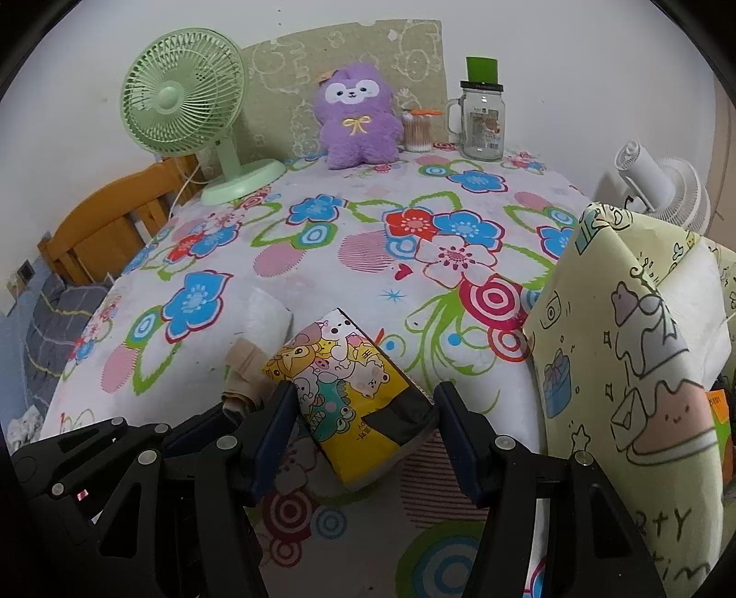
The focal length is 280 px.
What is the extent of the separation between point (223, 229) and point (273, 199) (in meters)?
0.085

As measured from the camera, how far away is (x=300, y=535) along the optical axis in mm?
102

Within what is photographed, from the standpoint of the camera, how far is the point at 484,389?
0.467 ft

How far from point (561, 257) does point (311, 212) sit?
27.3 cm

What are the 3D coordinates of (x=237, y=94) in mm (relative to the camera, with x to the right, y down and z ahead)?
(-179, -309, 274)

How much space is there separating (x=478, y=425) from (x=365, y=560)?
3.24 inches

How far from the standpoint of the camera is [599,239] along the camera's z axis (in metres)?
0.073

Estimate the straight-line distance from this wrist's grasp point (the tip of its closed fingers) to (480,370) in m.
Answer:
0.068

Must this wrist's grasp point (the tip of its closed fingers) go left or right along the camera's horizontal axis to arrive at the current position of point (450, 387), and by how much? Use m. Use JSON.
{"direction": "right", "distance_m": 0.033}

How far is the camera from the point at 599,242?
0.238 feet

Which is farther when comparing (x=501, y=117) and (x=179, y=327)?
(x=501, y=117)

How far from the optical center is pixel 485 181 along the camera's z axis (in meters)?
0.327

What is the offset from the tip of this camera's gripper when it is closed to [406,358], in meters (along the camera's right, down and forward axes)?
(0.023, -0.012, 0.034)

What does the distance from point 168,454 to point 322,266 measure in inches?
7.25

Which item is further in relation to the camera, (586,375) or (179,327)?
(179,327)

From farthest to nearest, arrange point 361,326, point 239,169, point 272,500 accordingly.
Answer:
point 239,169, point 361,326, point 272,500

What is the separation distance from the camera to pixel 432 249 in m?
0.231

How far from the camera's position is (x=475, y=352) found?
159 mm

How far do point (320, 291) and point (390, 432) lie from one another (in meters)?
0.139

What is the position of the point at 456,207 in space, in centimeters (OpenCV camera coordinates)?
(9.8, -11.6, 27.9)

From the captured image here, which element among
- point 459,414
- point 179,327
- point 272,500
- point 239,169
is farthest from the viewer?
point 239,169

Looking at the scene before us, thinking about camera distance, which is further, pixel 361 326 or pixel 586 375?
pixel 361 326

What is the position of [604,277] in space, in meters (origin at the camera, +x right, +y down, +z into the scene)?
(0.082, -0.013, 0.071)

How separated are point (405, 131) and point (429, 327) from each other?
1.366ft

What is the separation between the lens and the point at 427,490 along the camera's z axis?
0.112 metres

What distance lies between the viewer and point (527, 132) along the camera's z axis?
447mm

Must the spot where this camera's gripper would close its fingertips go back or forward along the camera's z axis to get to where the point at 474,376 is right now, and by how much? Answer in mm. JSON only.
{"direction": "forward", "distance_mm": 20}
